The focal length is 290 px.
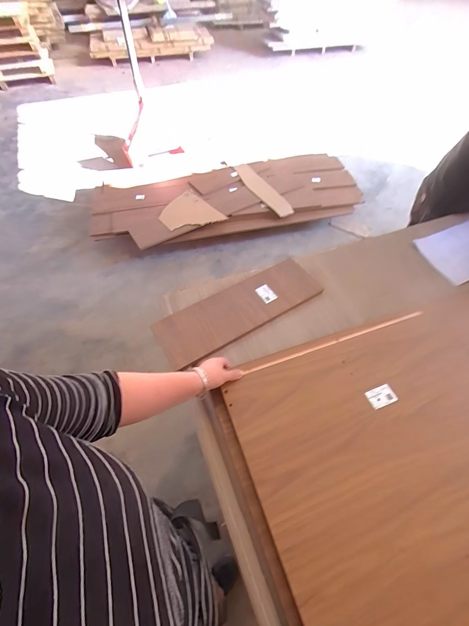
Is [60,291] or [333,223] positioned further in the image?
[333,223]

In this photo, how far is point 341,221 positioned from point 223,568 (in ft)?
6.945

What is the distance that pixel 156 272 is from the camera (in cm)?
189.0

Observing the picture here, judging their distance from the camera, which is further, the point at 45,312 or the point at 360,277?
the point at 45,312

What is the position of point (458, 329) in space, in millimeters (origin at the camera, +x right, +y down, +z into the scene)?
(569, 42, 735)

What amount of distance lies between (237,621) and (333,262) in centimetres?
127.9

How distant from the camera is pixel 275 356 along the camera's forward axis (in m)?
0.705

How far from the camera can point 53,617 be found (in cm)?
17.9

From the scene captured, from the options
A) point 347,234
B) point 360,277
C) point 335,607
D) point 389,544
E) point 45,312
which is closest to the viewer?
point 335,607

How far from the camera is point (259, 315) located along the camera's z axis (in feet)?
2.670

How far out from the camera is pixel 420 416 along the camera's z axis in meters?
0.618

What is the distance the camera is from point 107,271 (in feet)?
6.271

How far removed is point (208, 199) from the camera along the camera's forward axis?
2033 mm

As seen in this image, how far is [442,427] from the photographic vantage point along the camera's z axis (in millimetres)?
604

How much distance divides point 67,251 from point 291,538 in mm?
2083

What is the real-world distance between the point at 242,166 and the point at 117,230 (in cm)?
102.4

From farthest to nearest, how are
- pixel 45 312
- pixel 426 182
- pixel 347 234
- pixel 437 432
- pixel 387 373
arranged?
pixel 347 234 → pixel 45 312 → pixel 426 182 → pixel 387 373 → pixel 437 432

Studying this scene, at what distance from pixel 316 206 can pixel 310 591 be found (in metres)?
1.966

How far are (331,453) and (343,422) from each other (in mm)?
69

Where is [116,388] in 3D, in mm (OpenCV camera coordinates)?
(-186, 119, 456)

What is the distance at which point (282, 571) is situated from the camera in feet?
1.626

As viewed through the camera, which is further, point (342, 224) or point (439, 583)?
point (342, 224)

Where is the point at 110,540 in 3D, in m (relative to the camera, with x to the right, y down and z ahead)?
(-0.097, 0.178, 0.227)
